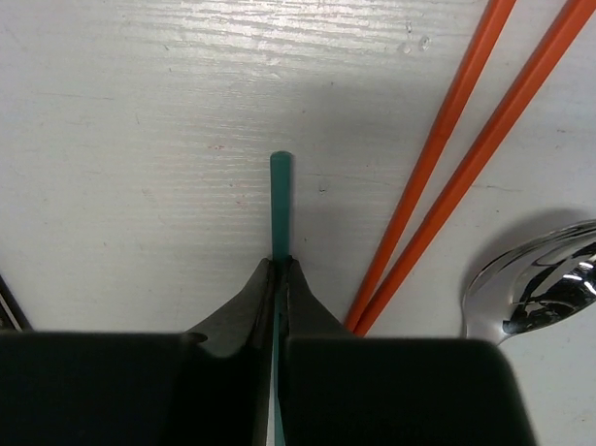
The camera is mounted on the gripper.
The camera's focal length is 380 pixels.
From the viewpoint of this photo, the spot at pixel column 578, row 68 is 12.0 centimeters away.
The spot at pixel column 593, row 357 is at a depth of 15.9 centimeters.
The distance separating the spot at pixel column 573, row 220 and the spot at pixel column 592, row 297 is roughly 3.0 centimeters.
